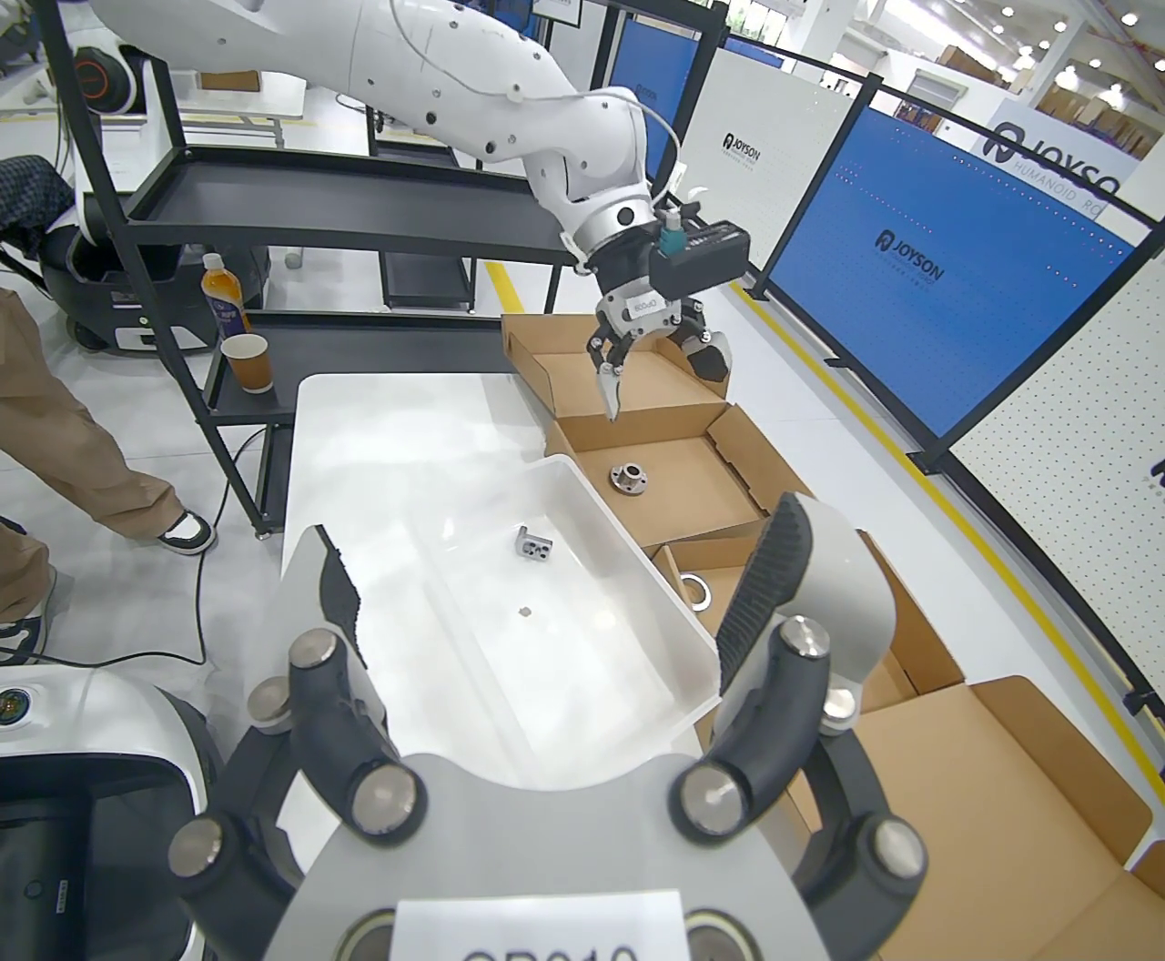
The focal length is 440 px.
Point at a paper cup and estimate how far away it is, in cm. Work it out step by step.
Location: (248, 355)
Opposite edges: (242, 334), (251, 392)
Apparent size = √((251 - 242)² + (392 - 334)²) = 59 px
Actual size ≈ 10.6 cm
Distance = focal length × actual size / apparent size = 440 × 10.6 / 59 = 79.1 cm
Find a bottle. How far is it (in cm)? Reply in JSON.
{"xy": [220, 285], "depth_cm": 77.5}
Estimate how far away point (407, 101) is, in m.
0.32
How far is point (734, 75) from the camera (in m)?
2.26
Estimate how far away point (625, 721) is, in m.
0.41
